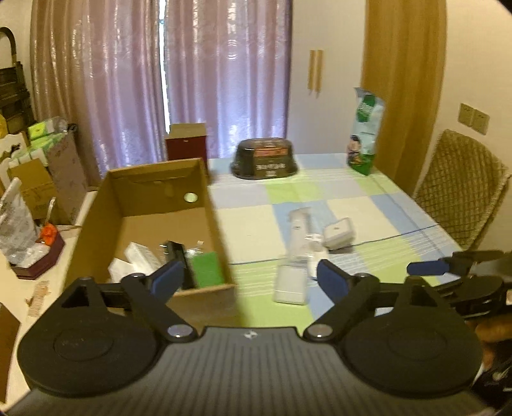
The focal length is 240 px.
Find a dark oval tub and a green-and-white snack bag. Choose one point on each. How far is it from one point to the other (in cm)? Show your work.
Dark oval tub: at (263, 160), depth ≈ 66.4 cm
Green-and-white snack bag: at (364, 128), depth ≈ 66.5 cm
Difference across the image ≈ 34.2 cm
Depth difference = 66.5 - 66.4 = 0.1 cm
Straight-line distance = sqrt(difference across the image^2 + depth difference^2) = sqrt(34.2^2 + 0.1^2) = 34.2 cm
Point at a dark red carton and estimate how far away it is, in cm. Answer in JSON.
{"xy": [185, 143], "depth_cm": 56.3}
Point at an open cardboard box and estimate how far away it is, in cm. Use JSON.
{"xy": [96, 224], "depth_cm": 35.2}
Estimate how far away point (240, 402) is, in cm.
3.7
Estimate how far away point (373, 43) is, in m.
0.63
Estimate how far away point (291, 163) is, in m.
0.70
